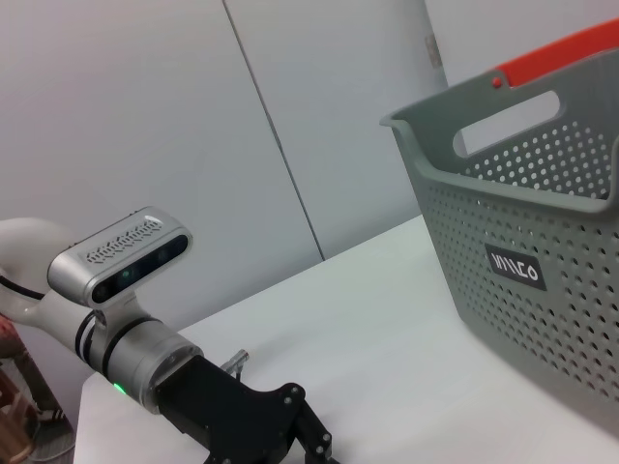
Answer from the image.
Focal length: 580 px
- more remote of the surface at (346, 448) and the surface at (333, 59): the surface at (333, 59)
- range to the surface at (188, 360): 44.6 cm
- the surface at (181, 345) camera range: 44.0 cm
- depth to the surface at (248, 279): 85.6 cm
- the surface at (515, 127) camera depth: 80.3 cm
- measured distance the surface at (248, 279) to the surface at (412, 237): 24.6 cm
